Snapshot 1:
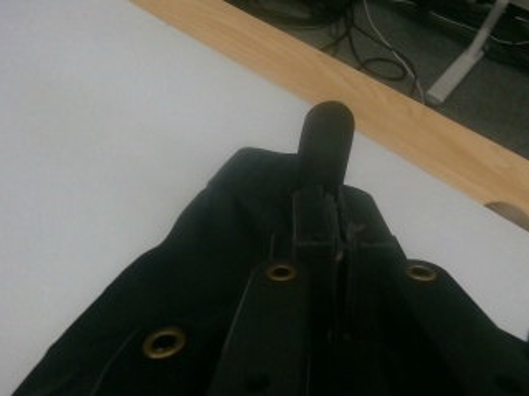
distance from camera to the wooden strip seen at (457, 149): 12.2 in
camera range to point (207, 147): 10.4 in
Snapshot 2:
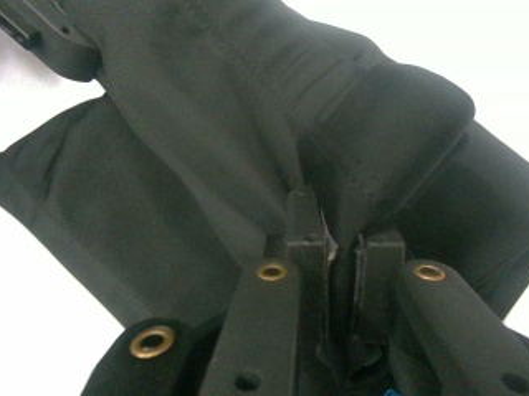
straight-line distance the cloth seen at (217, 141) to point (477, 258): 3.8 in
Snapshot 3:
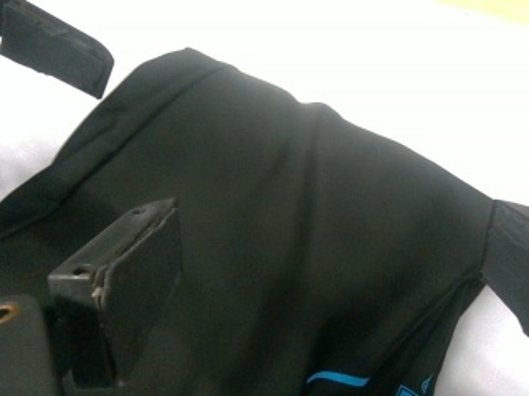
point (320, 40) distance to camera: 9.3 in
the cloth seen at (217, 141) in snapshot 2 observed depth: 5.5 in
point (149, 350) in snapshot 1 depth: 2.3 in
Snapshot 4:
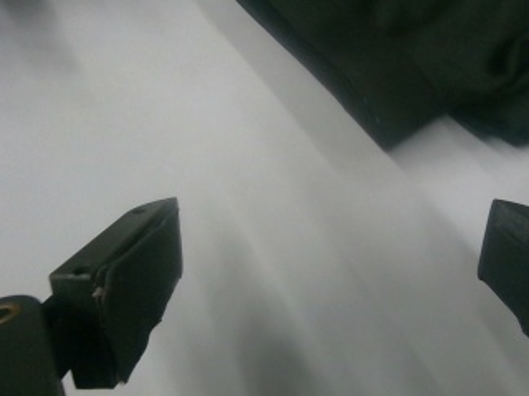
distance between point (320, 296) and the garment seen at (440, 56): 4.8 in
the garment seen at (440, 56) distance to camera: 6.3 in
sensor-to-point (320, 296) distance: 5.1 in
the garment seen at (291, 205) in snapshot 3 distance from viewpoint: 6.5 in
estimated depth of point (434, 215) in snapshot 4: 5.5 in
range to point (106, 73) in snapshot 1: 11.9 in
